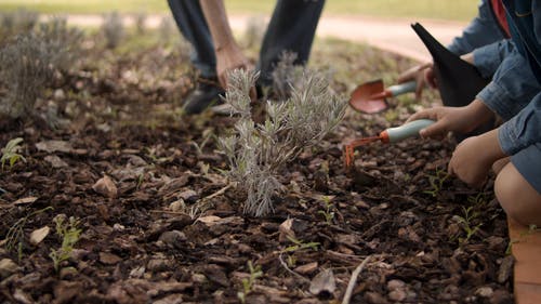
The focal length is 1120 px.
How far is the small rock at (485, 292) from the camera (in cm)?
157.2
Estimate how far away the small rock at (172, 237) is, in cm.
168.3
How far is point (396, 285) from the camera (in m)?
1.592
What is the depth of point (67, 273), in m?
1.574
